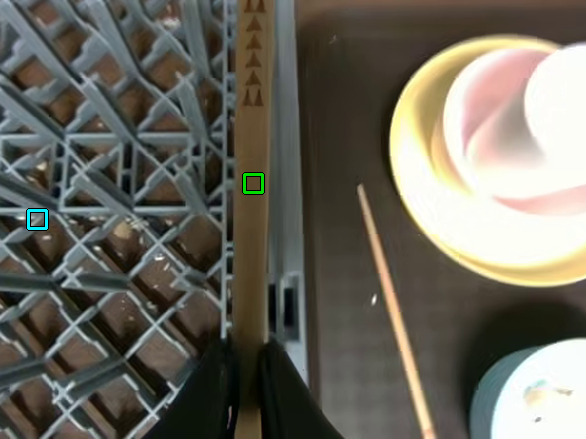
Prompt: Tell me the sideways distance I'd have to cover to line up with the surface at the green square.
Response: right 0.2 centimeters

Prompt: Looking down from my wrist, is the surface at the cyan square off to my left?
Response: yep

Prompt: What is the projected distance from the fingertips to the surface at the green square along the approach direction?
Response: roughly 1.0 centimeters

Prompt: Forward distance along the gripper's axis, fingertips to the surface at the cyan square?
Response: roughly 18.3 centimeters

